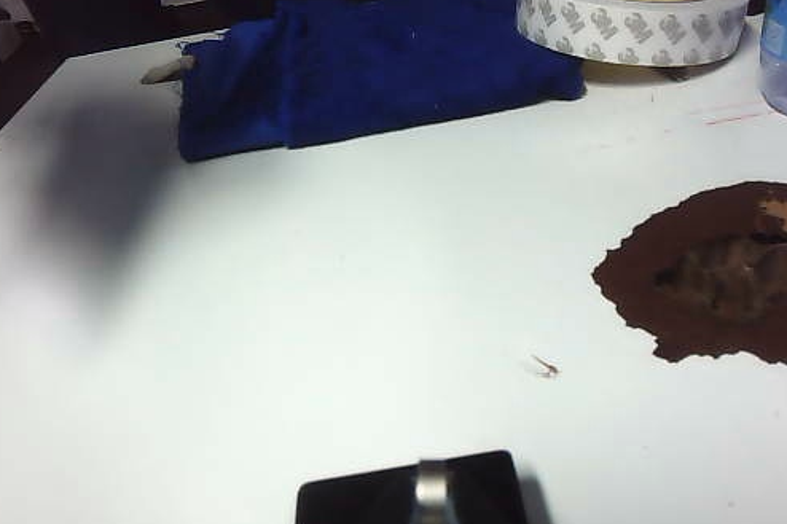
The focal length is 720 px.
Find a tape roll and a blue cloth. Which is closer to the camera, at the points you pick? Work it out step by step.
Tape roll: pixel (633, 11), depth ≈ 33.5 cm
Blue cloth: pixel (379, 58), depth ≈ 39.2 cm
Depths: 33.5 < 39.2
Closer: tape roll
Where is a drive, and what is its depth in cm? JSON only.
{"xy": [434, 484], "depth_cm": 9.7}
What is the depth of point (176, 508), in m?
0.196
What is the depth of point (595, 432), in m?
0.196
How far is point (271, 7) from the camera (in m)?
0.991
